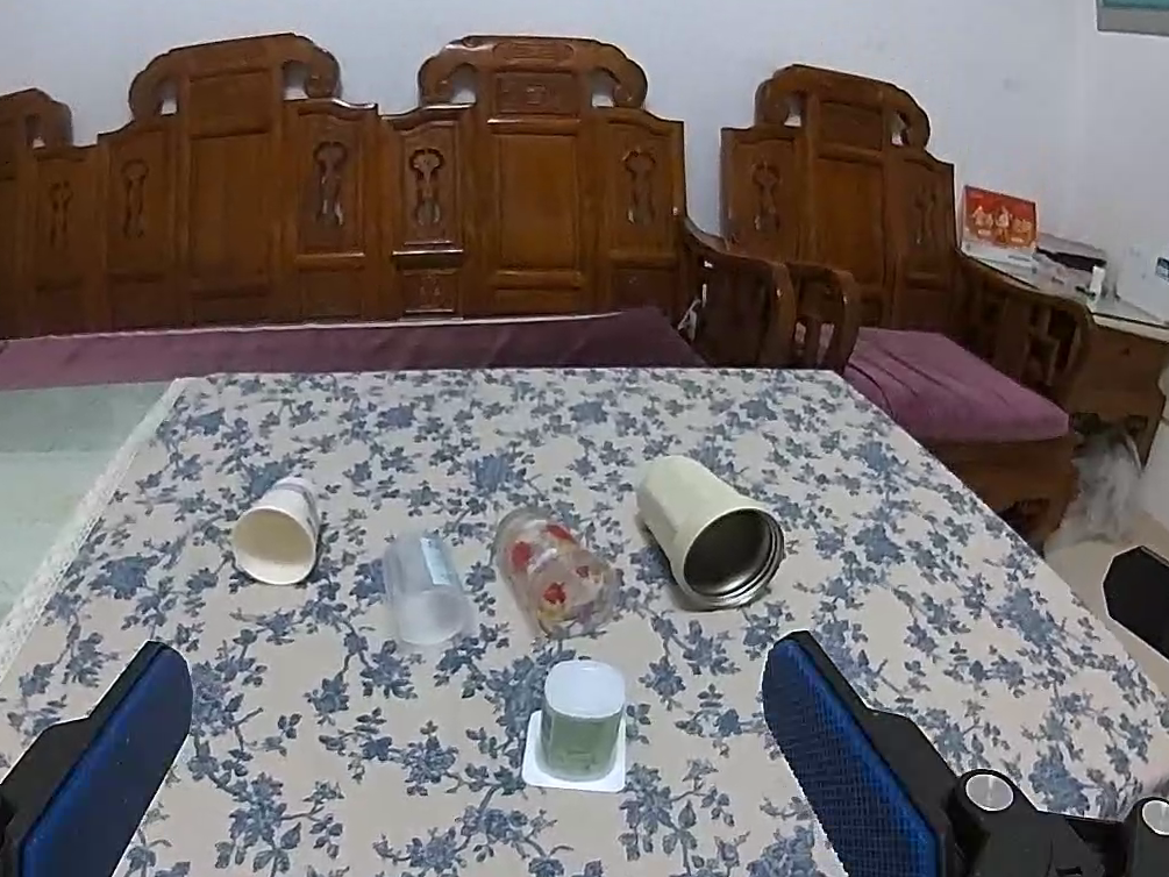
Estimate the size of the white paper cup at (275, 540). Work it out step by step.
True size ≈ 8.3 cm
Opposite edges: (275, 484), (275, 584)
Size in the image = 584 - 484 = 100 px
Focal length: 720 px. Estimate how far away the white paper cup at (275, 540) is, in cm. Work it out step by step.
Depth = focal length × true size / size in the image = 720 × 8.3 / 100 = 59.8 cm
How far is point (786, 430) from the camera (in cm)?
83.2
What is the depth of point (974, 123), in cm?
149.3
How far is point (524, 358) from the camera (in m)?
1.348
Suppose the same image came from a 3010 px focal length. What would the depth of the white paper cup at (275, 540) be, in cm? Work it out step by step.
Depth = focal length × true size / size in the image = 3010 × 8.3 / 100 = 249.8 cm
